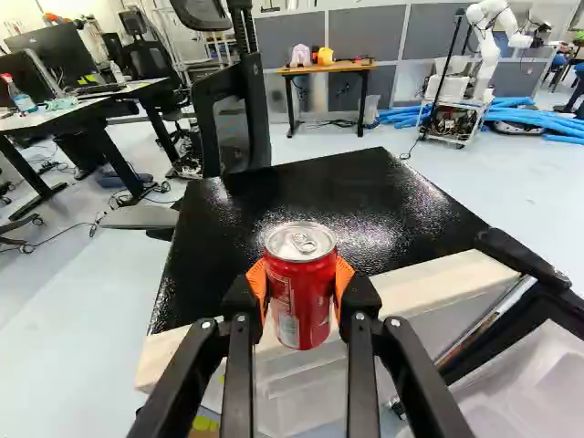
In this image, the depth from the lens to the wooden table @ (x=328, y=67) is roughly 219 cm.
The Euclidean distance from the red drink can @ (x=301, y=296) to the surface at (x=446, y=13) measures 333 cm.
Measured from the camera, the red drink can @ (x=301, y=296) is 16 cm away.
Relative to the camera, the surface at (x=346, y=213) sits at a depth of 36 cm.
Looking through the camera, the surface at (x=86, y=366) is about 93 cm away.
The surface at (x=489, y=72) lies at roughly 194 cm from the camera.
